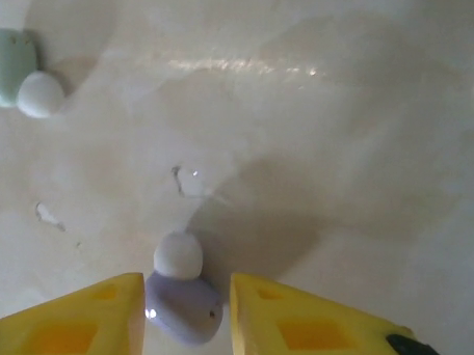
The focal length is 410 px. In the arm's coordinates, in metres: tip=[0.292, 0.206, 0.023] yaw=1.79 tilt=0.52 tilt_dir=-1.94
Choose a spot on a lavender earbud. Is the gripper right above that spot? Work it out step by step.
Lavender earbud: pixel (183, 306)
Where the gripper would land: (198, 281)
Error right in the image ≈ -0.002 m
Error up in the image ≈ -0.005 m
Image right, in the arm's axes = (cos(yaw), sin(yaw)) = (cos(1.79), sin(1.79)) = (-0.217, 0.976)
Image up, in the arm's axes = (-sin(yaw), cos(yaw)) = (-0.976, -0.217)
Move = error right * image right + error up * image up = -0.002 * (-0.217, 0.976) + (-0.005) * (-0.976, -0.217) = (0.005, -0.001) m
Goal = tip + move = (0.292, 0.206) + (0.005, -0.001) = (0.297, 0.205) m
Distance to move = sqrt(0.005^2 + (-0.001)^2) = 0.005 m
Lined up (within 0.02 m)? 0.005 < 0.02, so yes
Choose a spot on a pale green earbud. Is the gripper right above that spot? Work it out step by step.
Pale green earbud: pixel (8, 67)
Where the gripper would land: (198, 281)
Error right in the image ≈ -0.052 m
Error up in the image ≈ 0.052 m
Image right, in the arm's axes = (cos(yaw), sin(yaw)) = (cos(1.79), sin(1.79)) = (-0.217, 0.976)
Image up, in the arm's axes = (-sin(yaw), cos(yaw)) = (-0.976, -0.217)
Move = error right * image right + error up * image up = -0.052 * (-0.217, 0.976) + 0.052 * (-0.976, -0.217) = (-0.039, -0.062) m
Goal = tip + move = (0.292, 0.206) + (-0.039, -0.062) = (0.253, 0.144) m
Distance to move = sqrt((-0.039)^2 + (-0.062)^2) = 0.073 m
Lined up (within 0.02 m)? 0.073 >= 0.02, so no
